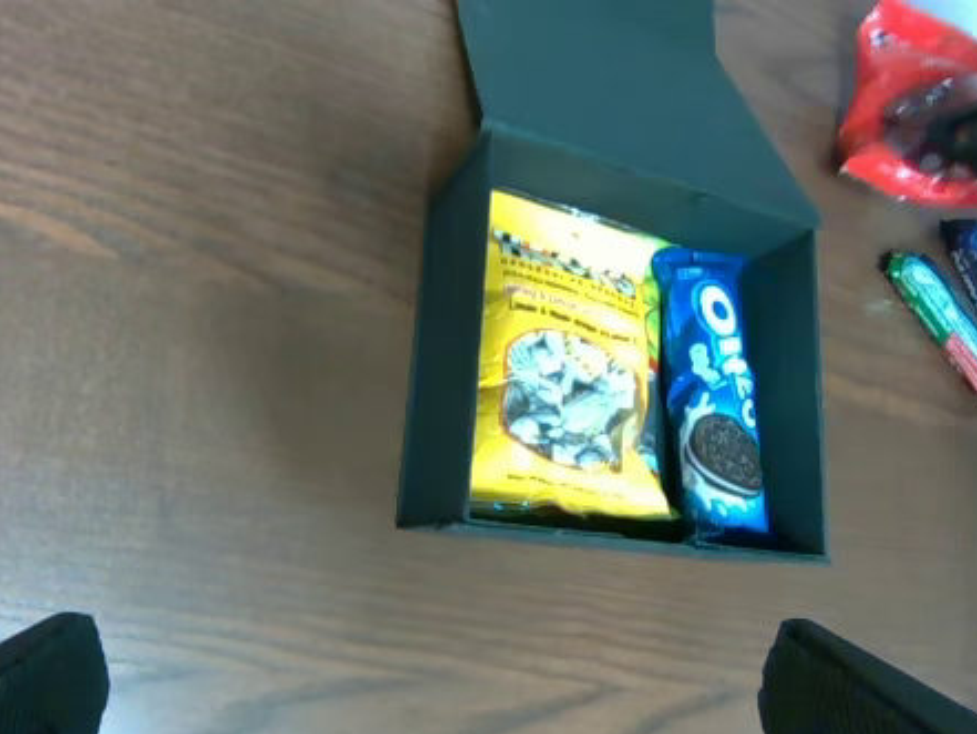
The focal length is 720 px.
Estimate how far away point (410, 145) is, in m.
0.40
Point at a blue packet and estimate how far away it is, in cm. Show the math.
Position in the image: (712, 409)
Endpoints: (665, 395), (753, 387)
Size in the image = √((753 − 665)² + (395 − 387)²) = 88 px
Actual size ≈ 4.7 cm
Distance from the camera = focal length × actual size ÷ size in the image = 720 × 4.7 ÷ 88 = 38.5 cm
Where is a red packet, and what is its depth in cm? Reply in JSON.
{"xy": [927, 69], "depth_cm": 49.9}
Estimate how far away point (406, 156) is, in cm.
40.2
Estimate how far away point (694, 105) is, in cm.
42.5
